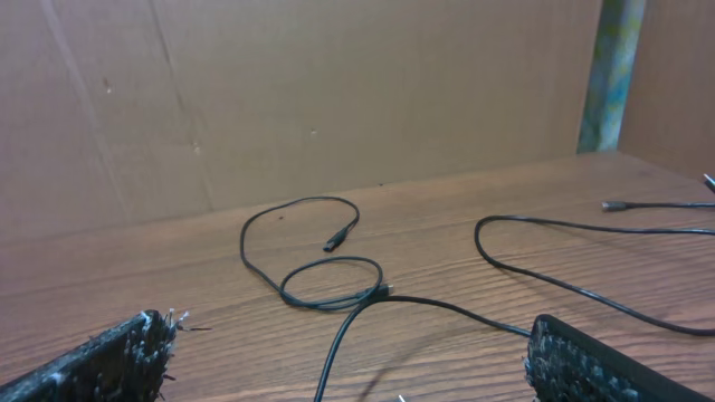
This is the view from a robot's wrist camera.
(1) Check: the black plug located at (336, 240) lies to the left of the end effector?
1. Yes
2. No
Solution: 1
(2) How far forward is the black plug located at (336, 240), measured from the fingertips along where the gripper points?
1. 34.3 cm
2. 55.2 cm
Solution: 1
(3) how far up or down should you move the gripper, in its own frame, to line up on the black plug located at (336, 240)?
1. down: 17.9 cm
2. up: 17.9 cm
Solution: 1
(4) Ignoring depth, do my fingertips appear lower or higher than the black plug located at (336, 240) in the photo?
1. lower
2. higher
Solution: 1
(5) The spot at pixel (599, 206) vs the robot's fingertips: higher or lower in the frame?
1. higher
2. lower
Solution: 1
